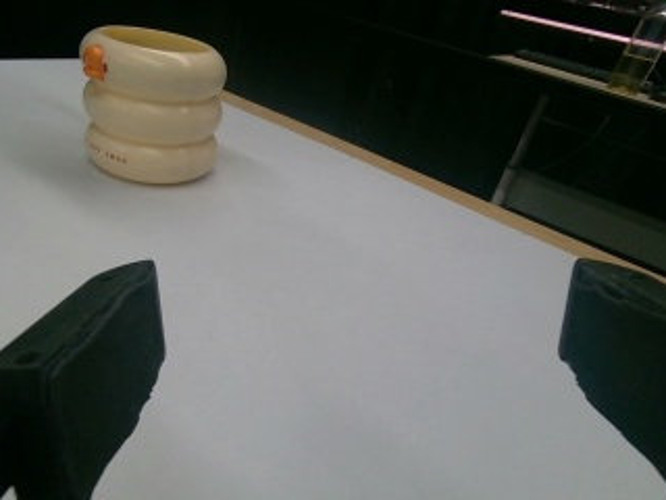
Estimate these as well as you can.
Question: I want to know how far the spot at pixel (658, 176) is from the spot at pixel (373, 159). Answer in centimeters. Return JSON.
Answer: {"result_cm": 133.8}

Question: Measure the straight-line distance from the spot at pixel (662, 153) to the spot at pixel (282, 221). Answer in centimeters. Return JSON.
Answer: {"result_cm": 155.5}

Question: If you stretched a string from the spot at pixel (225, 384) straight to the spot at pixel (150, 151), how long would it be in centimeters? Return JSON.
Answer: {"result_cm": 20.3}

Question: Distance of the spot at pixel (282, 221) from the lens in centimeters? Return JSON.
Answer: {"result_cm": 34.7}

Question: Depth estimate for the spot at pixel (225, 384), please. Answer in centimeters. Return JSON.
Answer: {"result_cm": 20.5}

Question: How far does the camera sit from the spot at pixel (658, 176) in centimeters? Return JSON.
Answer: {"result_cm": 146.9}

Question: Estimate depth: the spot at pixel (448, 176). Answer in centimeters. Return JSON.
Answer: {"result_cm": 170.3}

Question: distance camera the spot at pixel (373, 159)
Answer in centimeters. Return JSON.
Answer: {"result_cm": 57.8}

